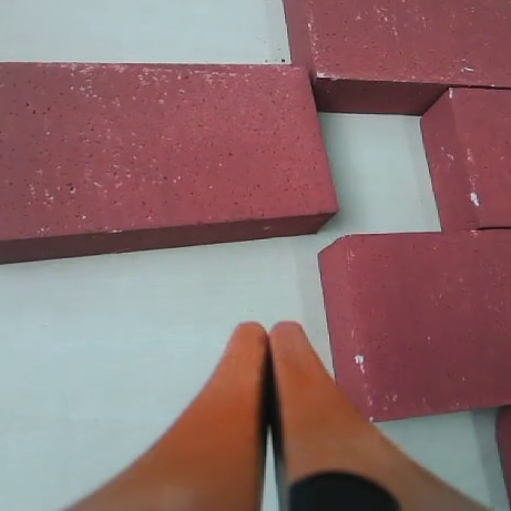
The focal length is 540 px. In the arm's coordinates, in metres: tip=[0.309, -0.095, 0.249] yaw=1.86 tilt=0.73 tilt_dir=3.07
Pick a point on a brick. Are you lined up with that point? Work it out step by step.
Brick: at (82, 159)
Going straight down, the gripper lands at: (144, 387)
Gap right in the image ≈ -0.052 m
Gap up in the image ≈ 0.137 m
Image right, in the arm's axes = (cos(yaw), sin(yaw)) = (cos(1.86), sin(1.86)) = (-0.285, 0.958)
Image up, in the arm's axes = (-sin(yaw), cos(yaw)) = (-0.958, -0.285)
Move = gap right × image right + gap up × image up = -0.052 × (-0.285, 0.958) + 0.137 × (-0.958, -0.285) = (-0.116, -0.089) m
Goal = tip + move = (0.309, -0.095) + (-0.116, -0.089) = (0.193, -0.184) m
Distance to move = √((-0.116)² + (-0.089)²) = 0.146 m
Lined up (within 0.02 m)? 0.146 ≥ 0.02, so no
